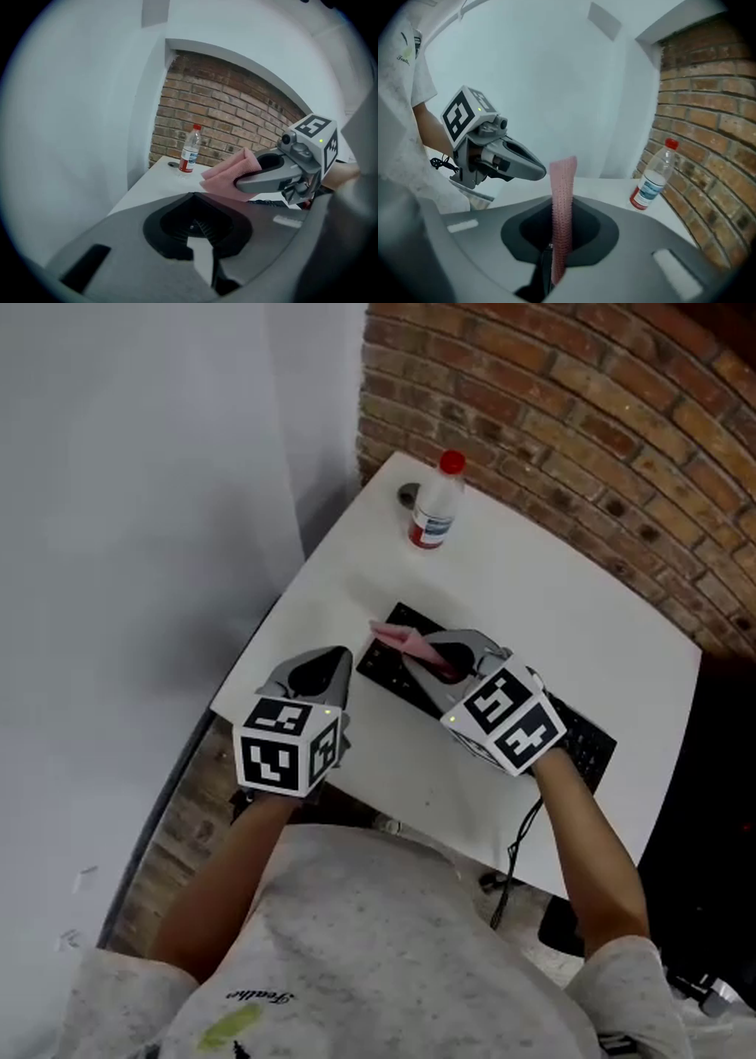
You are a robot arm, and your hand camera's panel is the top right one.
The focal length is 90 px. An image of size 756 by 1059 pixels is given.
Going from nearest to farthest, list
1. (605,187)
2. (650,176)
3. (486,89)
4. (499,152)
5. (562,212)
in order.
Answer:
(562,212), (499,152), (650,176), (605,187), (486,89)

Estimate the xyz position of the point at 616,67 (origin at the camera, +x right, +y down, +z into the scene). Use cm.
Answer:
(24.4, -41.1, 34.8)

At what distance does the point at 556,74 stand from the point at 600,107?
282mm

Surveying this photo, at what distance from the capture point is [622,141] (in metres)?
0.44

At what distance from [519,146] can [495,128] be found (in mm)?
57

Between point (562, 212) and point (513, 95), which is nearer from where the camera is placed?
point (562, 212)

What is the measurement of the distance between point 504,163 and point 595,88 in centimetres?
48.8

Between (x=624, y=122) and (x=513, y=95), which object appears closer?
(x=624, y=122)

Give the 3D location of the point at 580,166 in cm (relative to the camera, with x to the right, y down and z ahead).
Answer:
(7.6, 8.3, 52.3)

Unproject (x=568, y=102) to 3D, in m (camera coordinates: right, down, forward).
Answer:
(0.009, -0.243, 0.440)

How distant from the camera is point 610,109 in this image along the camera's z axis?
419 millimetres

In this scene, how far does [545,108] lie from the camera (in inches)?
18.15

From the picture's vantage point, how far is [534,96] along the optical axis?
44.7 centimetres

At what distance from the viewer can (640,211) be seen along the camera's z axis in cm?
20.0

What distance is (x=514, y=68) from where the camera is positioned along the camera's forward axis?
0.39m

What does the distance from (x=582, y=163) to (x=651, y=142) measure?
37.2cm

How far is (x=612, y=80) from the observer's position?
0.38m

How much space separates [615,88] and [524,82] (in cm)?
47.0

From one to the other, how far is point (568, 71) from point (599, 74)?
0.502ft

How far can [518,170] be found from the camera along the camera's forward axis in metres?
0.13

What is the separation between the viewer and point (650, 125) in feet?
1.24

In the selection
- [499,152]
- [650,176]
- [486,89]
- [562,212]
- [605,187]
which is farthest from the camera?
[486,89]
